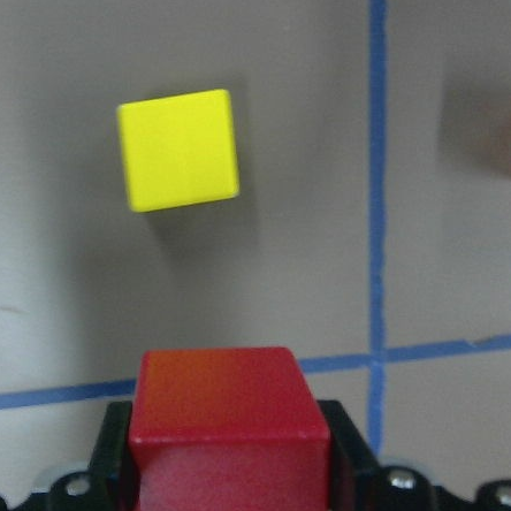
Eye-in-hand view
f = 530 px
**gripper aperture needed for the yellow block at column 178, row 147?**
Roughly 51 mm

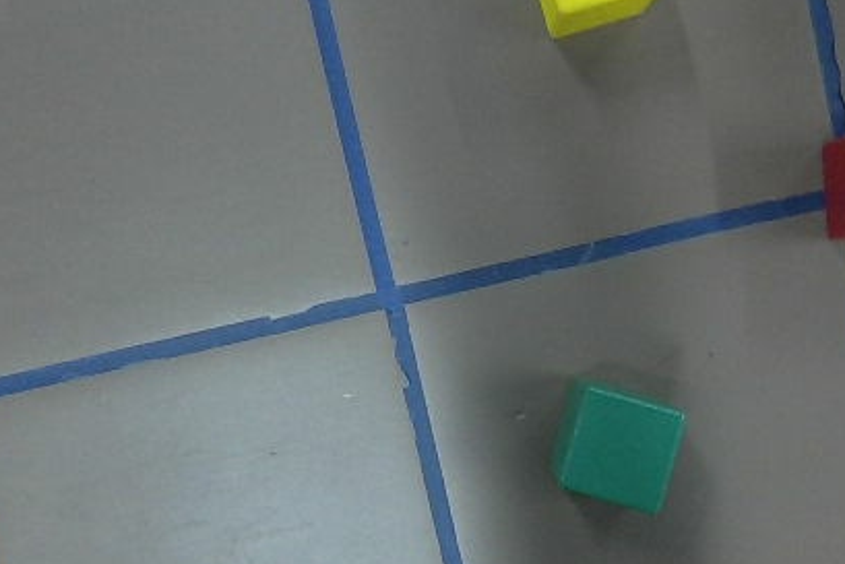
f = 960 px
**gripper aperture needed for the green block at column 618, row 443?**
Roughly 53 mm

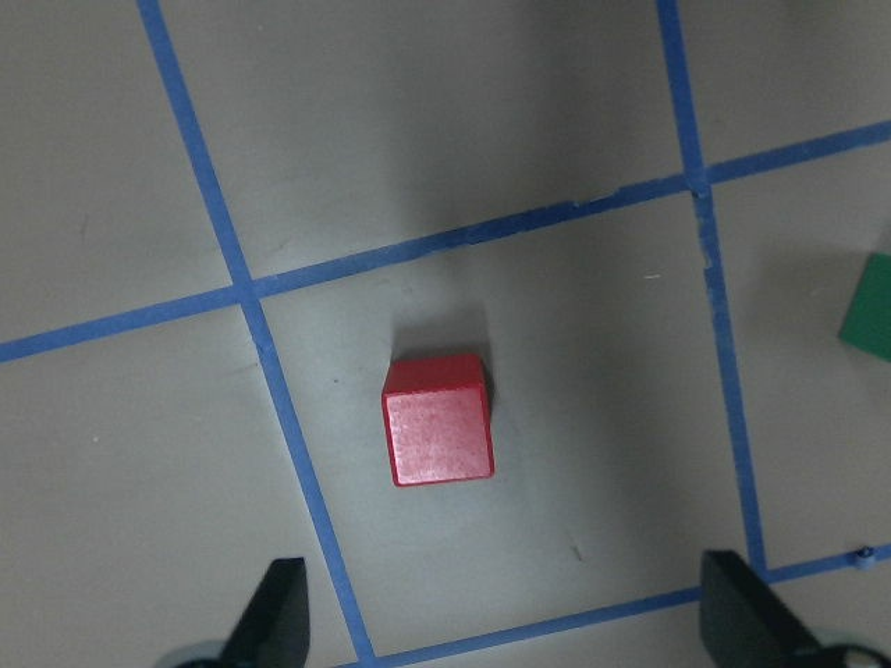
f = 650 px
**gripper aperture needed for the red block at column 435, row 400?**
Roughly 49 mm

